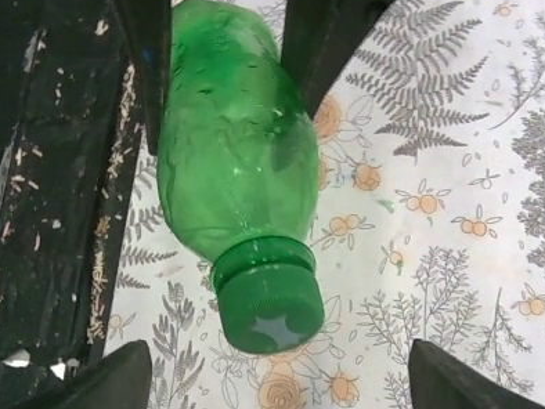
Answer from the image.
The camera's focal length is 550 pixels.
**If someone claimed the green bottle at (237, 173) is smaller than the green plastic screw cap at (271, 306), would they be in error?**
Yes

**If the green bottle at (237, 173) and the green plastic screw cap at (271, 306) were moved into a crowded drawer, which would need the larger clear patch, the green plastic screw cap at (271, 306) or the green bottle at (237, 173)?**
The green bottle

**Picture a shutter sliding down over the image from the top. Which gets covered first: the green plastic screw cap at (271, 306) or the green bottle at (237, 173)?**
The green bottle

